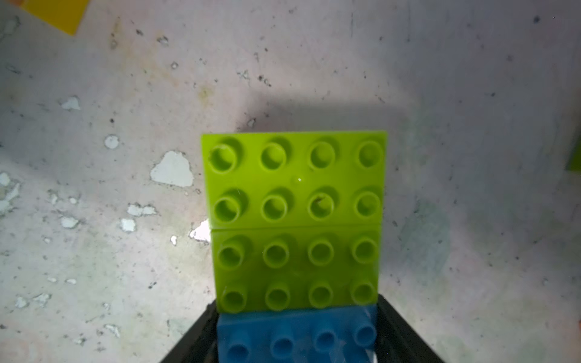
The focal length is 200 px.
[request] Across and up/down, how far is the green brick @ 255,286 from where the TCP is pointing (inches)?
[reply] Left: 0.6 in, then up: 0.9 in.
[request] Let me know the depth of the blue brick @ 327,335. I need it in inches.
[reply] About 3.1 in.
[request] How far laterally do the gripper fingers have to travel to be aligned with the blue brick @ 327,335 (inches)?
[reply] Right: 0.5 in.
